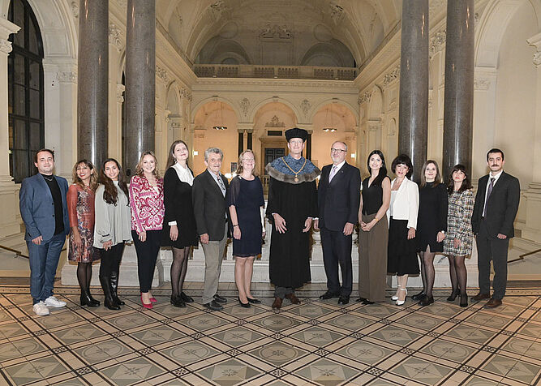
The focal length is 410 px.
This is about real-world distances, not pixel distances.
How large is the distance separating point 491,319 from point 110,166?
16.5 ft

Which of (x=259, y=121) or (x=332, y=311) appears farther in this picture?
(x=259, y=121)

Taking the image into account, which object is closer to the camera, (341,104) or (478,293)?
(478,293)

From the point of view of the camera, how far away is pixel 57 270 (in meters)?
7.36

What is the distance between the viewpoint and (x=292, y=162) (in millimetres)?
5348

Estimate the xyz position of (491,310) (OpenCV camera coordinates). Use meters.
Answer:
(2.85, 1.51, 5.34)

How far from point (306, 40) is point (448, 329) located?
2660cm

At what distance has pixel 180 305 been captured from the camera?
5320 millimetres

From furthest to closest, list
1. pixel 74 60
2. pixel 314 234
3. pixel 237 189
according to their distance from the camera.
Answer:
pixel 74 60
pixel 314 234
pixel 237 189

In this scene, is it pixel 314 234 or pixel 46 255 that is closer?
pixel 46 255

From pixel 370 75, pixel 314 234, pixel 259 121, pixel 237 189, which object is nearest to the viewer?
pixel 237 189

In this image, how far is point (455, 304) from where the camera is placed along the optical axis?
5582 mm

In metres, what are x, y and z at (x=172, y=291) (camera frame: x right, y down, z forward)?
(-1.30, 1.31, 5.48)

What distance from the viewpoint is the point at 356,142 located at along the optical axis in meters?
27.2

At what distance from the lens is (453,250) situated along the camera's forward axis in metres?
5.48

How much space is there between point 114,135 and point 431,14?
11650mm

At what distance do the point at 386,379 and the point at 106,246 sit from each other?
138 inches

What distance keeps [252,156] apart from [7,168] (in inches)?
320

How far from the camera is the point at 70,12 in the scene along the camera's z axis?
11.7 meters

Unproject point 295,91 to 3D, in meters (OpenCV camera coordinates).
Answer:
(1.60, -6.47, 26.31)

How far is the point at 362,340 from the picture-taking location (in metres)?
4.36

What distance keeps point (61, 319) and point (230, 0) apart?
23535 millimetres

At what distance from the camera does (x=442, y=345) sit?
424 cm
